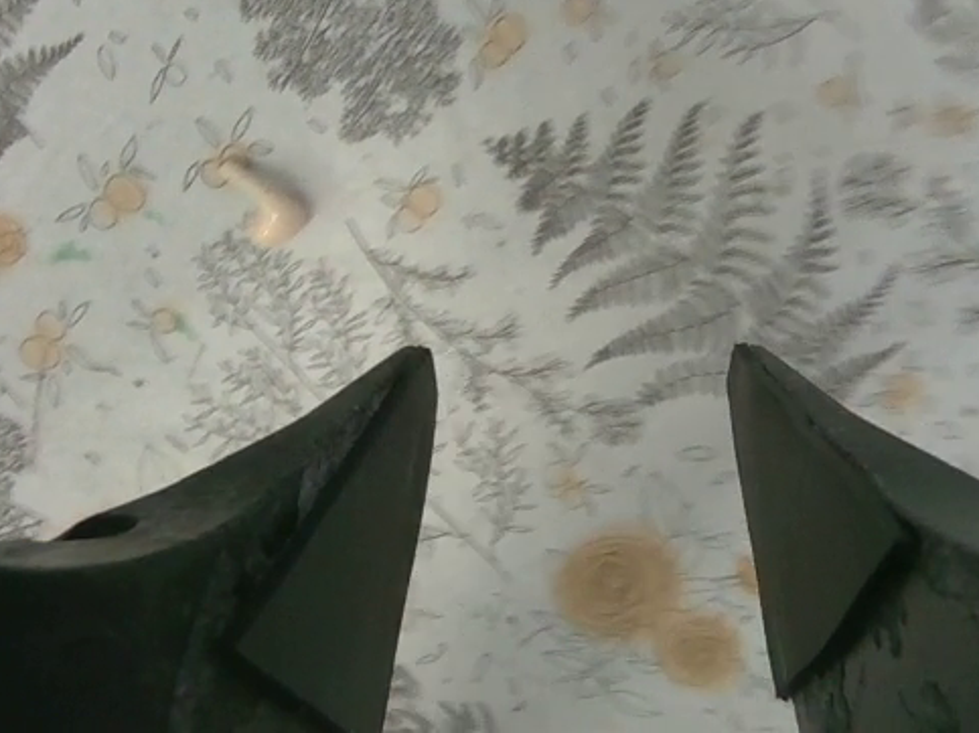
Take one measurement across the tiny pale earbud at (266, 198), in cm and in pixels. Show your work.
True span ≈ 2.7 cm
Opposite edges: (248, 163), (287, 239)
Span in the image = √((287 - 248)² + (239 - 163)²) = 85 px
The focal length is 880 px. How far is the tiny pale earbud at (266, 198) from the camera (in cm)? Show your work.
Distance = focal length · true span / span in the image = 880 · 2.7 / 85 = 28.0 cm
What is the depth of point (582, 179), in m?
0.289
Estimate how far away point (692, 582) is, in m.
0.317
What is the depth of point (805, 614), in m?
0.099
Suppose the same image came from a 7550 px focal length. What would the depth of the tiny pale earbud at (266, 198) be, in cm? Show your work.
Distance = focal length · true span / span in the image = 7550 · 2.7 / 85 = 239.8 cm
